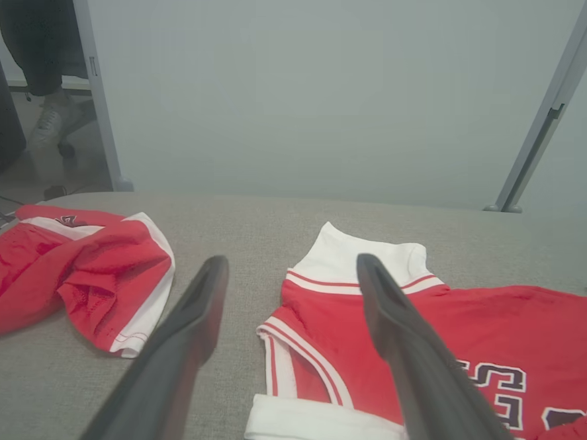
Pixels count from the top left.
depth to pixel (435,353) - 67 mm.
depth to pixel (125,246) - 286 mm.
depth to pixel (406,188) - 830 mm.
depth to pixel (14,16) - 1116 mm.
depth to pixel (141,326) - 257 mm.
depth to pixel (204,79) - 695 mm.
